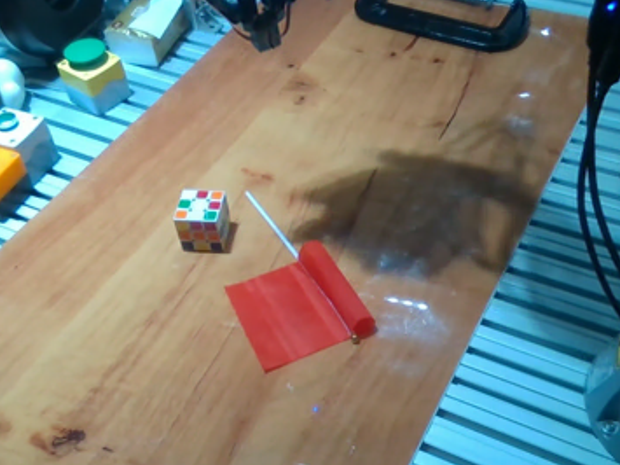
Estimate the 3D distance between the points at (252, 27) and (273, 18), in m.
0.024
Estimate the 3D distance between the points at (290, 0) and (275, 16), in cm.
2.3
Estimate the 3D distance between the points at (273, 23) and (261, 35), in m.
0.018
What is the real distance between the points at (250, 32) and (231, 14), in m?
0.035
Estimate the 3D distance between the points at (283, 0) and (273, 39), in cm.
4.3
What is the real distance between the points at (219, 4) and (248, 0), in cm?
3.1
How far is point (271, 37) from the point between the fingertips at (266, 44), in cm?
1.0
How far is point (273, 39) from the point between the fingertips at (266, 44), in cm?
1.2
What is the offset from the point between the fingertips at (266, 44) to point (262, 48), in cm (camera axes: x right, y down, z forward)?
-0.2, 0.7, -1.3
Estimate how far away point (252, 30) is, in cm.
84.6
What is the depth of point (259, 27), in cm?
84.3
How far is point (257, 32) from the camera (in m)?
0.847
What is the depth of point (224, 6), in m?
0.806
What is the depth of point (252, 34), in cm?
84.9
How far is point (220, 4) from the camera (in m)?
0.803
